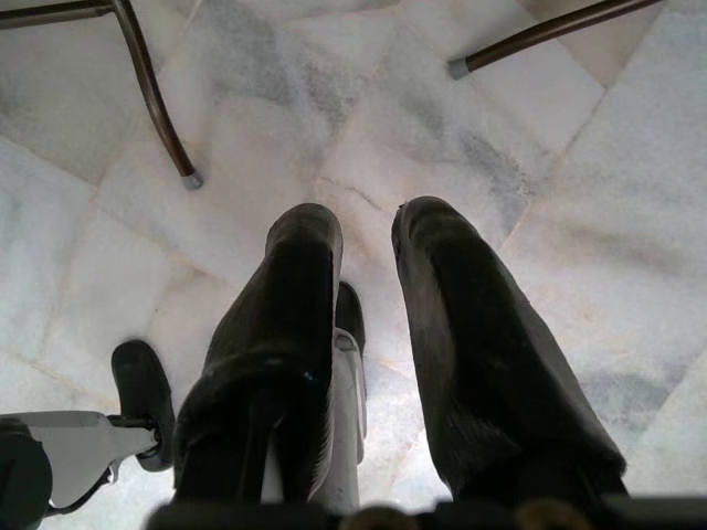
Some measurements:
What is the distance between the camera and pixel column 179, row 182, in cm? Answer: 65.9 centimeters from the camera.
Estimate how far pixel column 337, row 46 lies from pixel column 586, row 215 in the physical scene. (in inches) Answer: It comes to 17.0 inches.
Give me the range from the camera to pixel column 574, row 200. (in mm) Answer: I'd say 644 millimeters.
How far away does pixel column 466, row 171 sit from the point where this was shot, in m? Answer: Its depth is about 0.645 meters.
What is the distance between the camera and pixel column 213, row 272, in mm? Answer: 662 millimeters, roughly.
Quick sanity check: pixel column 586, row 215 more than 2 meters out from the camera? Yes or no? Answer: no
